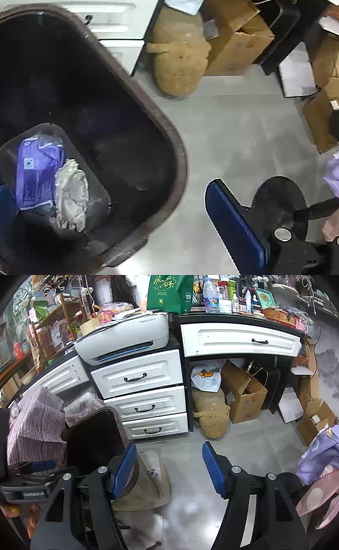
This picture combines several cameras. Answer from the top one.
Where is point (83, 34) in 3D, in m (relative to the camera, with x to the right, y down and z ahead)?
(-0.094, -0.117, 0.255)

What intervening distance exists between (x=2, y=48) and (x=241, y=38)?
82.4 centimetres

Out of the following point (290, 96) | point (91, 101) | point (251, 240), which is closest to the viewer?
point (251, 240)

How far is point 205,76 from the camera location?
1.054 m

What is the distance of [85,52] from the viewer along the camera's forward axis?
265 millimetres

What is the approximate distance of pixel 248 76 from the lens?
117.4 centimetres

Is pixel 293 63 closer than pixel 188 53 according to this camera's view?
No

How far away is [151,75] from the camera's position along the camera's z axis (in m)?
0.943

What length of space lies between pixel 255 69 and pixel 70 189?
112.4 centimetres

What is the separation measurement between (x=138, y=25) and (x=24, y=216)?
540 millimetres

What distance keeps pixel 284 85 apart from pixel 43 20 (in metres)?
1.251

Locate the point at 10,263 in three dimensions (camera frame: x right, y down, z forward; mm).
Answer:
(-120, 108, 155)

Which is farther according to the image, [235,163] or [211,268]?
[235,163]

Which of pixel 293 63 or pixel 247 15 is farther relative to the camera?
pixel 293 63

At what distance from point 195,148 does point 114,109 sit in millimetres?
630

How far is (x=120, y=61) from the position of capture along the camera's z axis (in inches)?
28.56

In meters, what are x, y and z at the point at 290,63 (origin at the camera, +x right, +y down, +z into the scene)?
(0.702, -0.381, 1.248)

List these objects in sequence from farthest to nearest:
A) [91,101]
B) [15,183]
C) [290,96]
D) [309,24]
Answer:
1. [290,96]
2. [309,24]
3. [15,183]
4. [91,101]

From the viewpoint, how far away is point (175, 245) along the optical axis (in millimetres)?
734

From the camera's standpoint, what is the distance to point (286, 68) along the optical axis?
4.046 feet

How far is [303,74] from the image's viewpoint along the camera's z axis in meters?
1.301

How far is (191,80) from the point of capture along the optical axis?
85.3 centimetres
